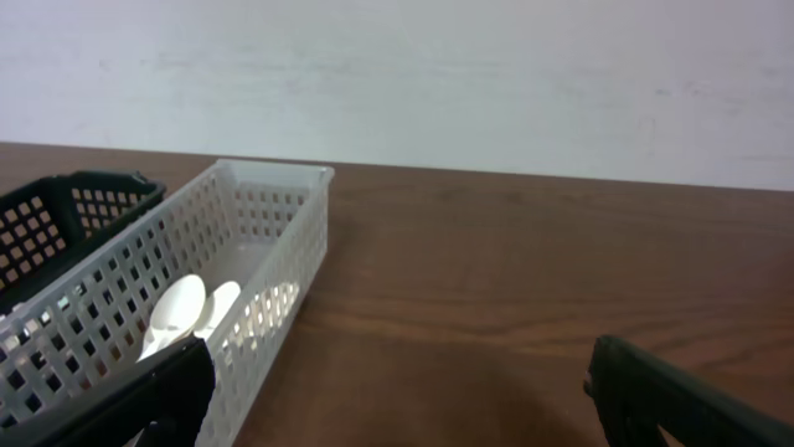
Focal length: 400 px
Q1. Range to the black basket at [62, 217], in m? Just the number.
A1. 0.373

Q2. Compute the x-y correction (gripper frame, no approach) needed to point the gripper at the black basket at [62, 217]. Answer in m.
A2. 0.311 to the left / 0.080 down

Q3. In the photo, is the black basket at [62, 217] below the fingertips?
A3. no

